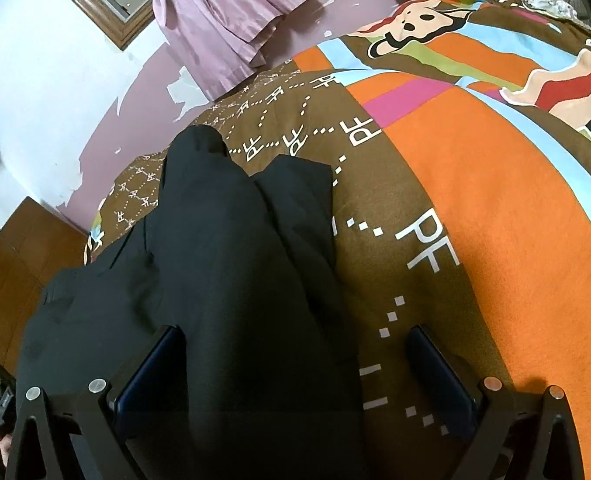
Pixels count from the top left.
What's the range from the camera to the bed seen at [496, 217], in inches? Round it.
~4 in
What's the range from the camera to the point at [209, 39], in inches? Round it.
~24 in
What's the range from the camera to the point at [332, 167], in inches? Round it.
~7 in
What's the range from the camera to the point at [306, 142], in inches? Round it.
~8 in
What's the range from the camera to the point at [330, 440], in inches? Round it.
~3 in
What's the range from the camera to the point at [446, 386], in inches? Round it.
~3 in
